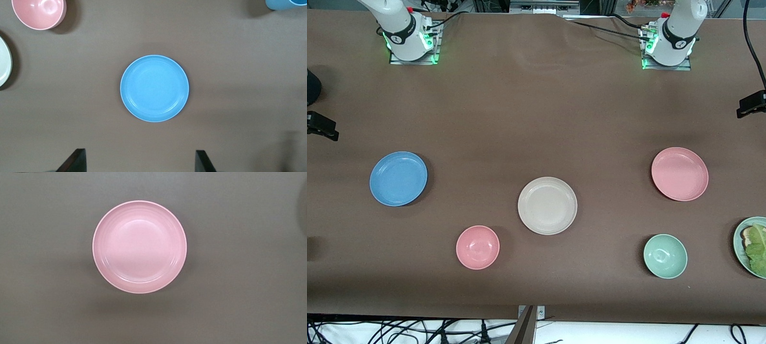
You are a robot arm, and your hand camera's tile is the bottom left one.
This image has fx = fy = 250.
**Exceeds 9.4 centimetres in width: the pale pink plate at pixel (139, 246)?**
Yes.

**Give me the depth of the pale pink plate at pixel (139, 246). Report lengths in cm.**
54.8 centimetres.

